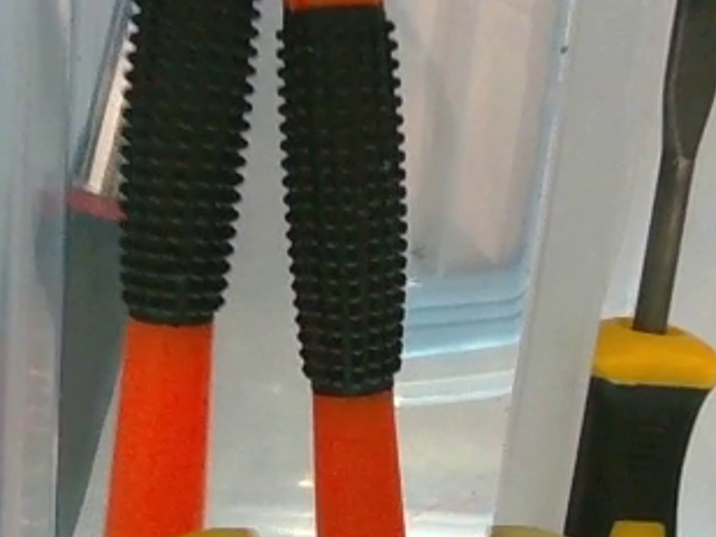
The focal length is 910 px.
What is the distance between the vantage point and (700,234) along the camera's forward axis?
0.23 meters

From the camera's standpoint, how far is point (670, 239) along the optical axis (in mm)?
106

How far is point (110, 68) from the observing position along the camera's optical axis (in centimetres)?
12.2

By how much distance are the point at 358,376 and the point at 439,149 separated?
0.12 metres

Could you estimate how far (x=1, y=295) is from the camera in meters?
0.21

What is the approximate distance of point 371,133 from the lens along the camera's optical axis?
0.10 metres

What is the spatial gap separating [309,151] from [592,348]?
40 mm

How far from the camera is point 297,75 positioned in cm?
9.6

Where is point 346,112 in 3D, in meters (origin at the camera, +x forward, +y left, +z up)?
(0.096, 0.001, 0.016)

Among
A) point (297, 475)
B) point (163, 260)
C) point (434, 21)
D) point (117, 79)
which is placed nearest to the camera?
point (163, 260)

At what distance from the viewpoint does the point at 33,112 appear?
0.665 ft

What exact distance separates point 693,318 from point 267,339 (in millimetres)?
108

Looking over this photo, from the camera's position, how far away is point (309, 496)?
0.23 m

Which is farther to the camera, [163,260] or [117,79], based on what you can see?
[117,79]

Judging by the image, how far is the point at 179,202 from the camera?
9.5cm

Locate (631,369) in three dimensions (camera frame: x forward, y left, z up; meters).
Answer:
(0.106, -0.032, -0.012)

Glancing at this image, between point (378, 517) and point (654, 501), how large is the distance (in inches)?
1.30

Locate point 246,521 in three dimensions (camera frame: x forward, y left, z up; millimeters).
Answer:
(234, 28, -65)

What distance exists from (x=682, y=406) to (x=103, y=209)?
0.257ft

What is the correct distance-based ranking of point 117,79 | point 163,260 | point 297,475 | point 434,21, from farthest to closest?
1. point 297,475
2. point 434,21
3. point 117,79
4. point 163,260

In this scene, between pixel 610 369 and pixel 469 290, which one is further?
pixel 469 290

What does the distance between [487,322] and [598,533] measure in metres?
0.12

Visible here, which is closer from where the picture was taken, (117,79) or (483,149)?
(117,79)
